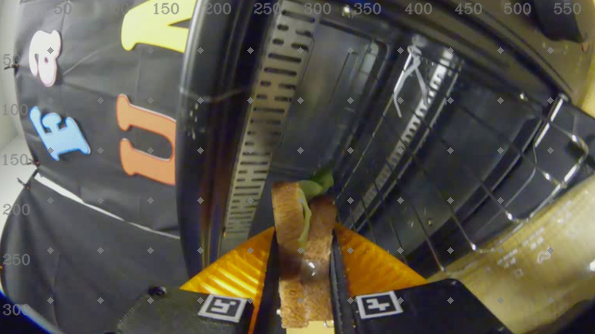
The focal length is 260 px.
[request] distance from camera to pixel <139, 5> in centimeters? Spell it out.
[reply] Forty-five centimetres
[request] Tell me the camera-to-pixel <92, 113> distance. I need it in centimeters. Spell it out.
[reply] Sixty-seven centimetres
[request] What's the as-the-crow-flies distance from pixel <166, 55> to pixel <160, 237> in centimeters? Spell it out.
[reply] Seventy-six centimetres
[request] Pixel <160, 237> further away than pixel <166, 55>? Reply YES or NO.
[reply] YES
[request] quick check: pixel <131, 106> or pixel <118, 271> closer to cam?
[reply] Pixel <131, 106>
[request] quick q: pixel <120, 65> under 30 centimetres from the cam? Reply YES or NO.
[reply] NO
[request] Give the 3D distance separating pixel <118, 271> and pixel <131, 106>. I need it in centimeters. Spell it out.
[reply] Seventy-two centimetres
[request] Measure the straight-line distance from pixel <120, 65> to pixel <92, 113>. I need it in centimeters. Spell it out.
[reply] Twenty-six centimetres
